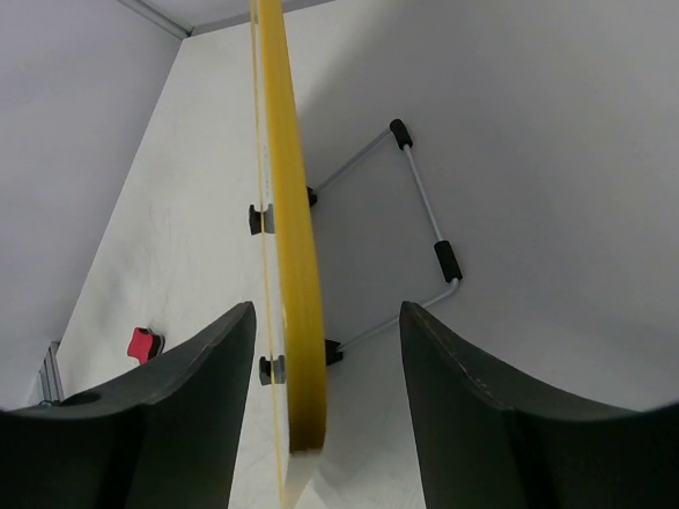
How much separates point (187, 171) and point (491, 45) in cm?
48.5

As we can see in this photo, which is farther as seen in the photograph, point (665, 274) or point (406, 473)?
point (406, 473)

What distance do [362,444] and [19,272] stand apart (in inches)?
35.21

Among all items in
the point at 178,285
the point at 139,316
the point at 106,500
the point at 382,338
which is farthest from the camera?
the point at 139,316

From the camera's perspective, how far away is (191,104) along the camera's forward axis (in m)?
0.74

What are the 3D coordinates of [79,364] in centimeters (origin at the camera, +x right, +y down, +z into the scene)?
(-46.5, 19.8, 78.8)

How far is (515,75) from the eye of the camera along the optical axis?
0.945ft

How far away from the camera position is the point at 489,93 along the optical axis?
298 millimetres

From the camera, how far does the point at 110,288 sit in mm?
778

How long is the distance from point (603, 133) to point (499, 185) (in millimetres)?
59

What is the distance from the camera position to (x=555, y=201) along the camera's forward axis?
246 mm

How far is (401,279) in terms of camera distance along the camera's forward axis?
12.11 inches

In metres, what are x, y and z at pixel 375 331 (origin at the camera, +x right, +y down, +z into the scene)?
(0.024, 0.053, 0.309)

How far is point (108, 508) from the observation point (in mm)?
60

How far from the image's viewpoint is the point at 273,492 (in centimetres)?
34.2

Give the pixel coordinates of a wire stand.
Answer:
(447,260)

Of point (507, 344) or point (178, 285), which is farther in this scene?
point (178, 285)

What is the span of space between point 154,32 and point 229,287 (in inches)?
27.51
